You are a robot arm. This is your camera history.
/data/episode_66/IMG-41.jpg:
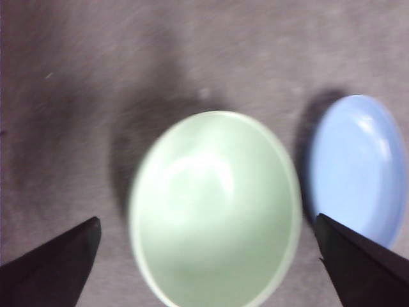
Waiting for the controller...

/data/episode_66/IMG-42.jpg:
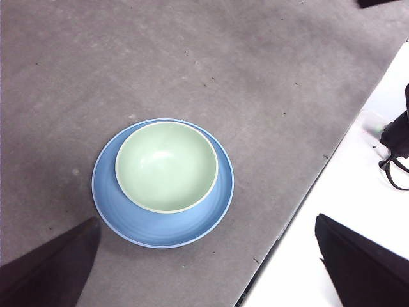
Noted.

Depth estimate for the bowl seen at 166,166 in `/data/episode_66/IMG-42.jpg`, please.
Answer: 44.5 centimetres
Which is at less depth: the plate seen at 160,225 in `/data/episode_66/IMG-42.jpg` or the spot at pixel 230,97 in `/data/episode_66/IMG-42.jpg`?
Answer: the plate seen at 160,225 in `/data/episode_66/IMG-42.jpg`
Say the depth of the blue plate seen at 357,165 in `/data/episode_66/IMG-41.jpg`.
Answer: 37.1 centimetres
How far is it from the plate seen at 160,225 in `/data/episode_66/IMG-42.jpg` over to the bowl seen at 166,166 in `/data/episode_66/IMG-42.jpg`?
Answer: 9.2 centimetres
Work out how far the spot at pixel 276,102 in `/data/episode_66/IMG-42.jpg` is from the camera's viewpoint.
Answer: 54.4 centimetres
